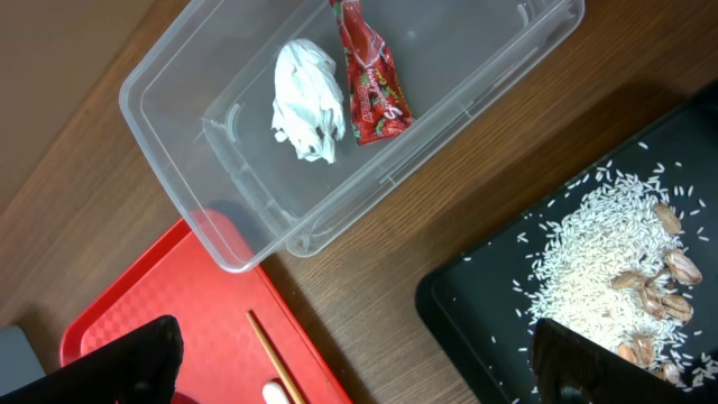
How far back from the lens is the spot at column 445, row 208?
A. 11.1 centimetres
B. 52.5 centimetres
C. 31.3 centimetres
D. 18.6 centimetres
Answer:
C
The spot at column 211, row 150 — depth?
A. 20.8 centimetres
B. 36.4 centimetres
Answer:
B
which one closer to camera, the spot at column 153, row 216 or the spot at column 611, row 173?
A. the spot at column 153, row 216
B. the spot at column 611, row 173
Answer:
B
